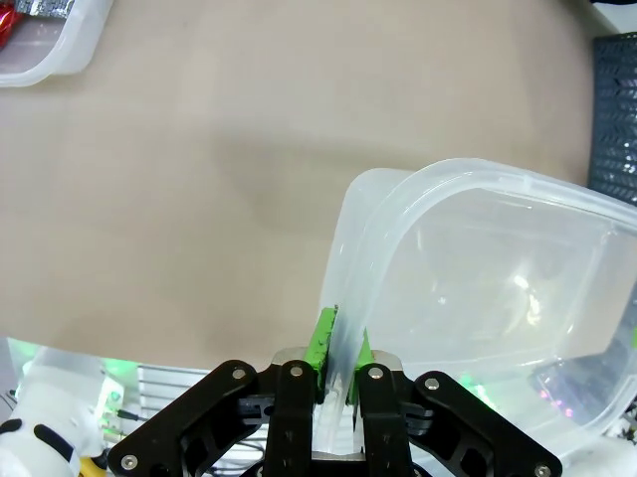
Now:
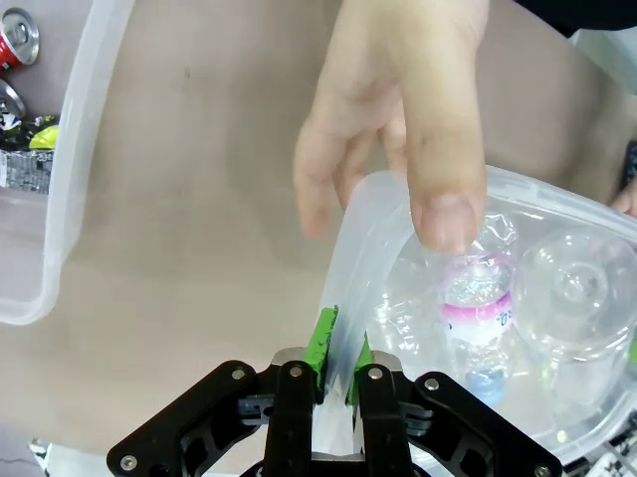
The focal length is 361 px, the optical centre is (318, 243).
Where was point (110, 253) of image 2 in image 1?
[114, 82]
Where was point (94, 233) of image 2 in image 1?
[102, 64]
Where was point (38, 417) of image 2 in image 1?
[10, 302]
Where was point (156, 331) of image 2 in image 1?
[147, 162]
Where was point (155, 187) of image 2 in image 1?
[164, 21]
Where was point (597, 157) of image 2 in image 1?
[564, 41]
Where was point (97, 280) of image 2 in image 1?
[96, 111]
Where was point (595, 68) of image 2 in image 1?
out of view
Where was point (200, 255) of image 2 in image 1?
[198, 79]
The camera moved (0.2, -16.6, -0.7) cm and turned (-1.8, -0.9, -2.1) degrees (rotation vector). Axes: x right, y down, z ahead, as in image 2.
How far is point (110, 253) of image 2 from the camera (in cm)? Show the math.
Same point in image 1: (114, 82)
Lens distortion: too large to triangulate
Depth by eye ≈ 26.6 cm
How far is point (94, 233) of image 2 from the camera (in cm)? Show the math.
Same point in image 1: (102, 64)
Lens distortion: too large to triangulate
Depth by eye ≈ 25.7 cm
